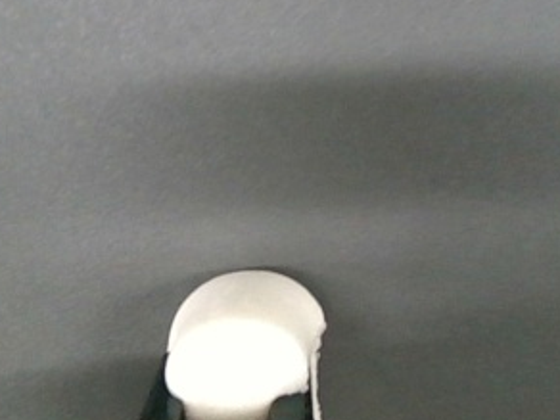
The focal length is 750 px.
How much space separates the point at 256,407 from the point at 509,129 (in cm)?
7.8

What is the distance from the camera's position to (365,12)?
0.152 metres

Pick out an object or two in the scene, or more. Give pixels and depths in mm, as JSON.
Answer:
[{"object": "bun", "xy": [240, 342], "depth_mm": 145}]

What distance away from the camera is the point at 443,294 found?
16.9 cm

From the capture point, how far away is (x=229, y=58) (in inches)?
6.08

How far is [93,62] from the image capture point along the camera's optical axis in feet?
0.506

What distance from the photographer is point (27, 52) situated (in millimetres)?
154

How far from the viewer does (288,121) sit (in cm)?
15.8

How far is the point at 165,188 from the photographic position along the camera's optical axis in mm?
162

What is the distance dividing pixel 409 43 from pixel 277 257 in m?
0.055

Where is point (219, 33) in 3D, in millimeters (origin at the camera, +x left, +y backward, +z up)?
(13, -153, 37)

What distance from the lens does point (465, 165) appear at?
161 millimetres

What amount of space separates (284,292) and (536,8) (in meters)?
0.080

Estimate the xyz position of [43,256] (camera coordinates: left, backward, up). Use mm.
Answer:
(52, -166, -10)

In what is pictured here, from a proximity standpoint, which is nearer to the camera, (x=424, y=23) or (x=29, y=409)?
(x=424, y=23)

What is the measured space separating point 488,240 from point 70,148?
9.4cm
